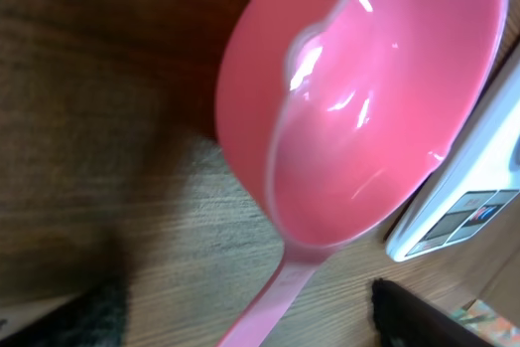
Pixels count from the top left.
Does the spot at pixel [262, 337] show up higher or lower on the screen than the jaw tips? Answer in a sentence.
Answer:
The spot at pixel [262, 337] is lower in the photo.
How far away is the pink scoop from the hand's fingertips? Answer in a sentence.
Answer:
The distance from the fingertips to the pink scoop is 7.2 cm.
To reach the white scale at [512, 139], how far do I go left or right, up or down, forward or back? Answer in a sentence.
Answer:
I can touch the white scale with my fingertips by moving 13.8 cm right, 1.6 cm up and 9.2 cm forward.
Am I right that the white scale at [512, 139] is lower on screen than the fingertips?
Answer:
No.
